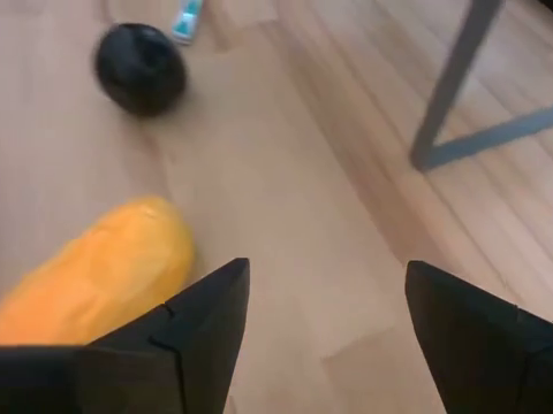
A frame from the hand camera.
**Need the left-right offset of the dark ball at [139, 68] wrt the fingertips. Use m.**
It comes to 0.111 m to the left.

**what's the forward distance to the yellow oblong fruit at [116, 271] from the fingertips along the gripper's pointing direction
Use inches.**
1.7 in from the fingertips.

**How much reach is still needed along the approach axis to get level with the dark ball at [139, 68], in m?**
The dark ball at [139, 68] is 0.151 m ahead.

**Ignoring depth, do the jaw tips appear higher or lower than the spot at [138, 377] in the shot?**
The jaw tips are higher in the shot.

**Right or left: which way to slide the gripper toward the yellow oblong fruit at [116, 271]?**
Pretty sure it's left.

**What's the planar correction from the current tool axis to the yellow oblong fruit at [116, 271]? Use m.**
You'd move 0.089 m to the left and 0.025 m down.

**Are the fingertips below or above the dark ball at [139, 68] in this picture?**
In the picture, the fingertips are below the dark ball at [139, 68].

